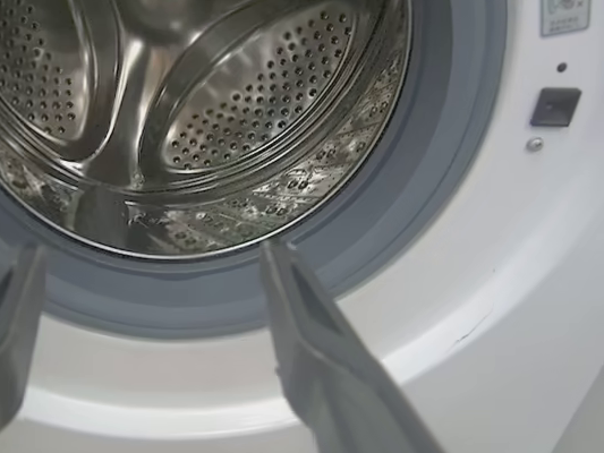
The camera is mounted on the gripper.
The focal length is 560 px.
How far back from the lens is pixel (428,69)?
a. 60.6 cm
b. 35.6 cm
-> b. 35.6 cm
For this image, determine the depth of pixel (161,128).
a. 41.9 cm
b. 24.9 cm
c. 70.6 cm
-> c. 70.6 cm
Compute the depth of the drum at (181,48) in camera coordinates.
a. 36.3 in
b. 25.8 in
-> b. 25.8 in
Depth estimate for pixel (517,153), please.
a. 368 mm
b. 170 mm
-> a. 368 mm
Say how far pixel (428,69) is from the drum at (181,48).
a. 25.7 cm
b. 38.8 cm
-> b. 38.8 cm
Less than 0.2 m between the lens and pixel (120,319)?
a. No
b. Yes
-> a. No
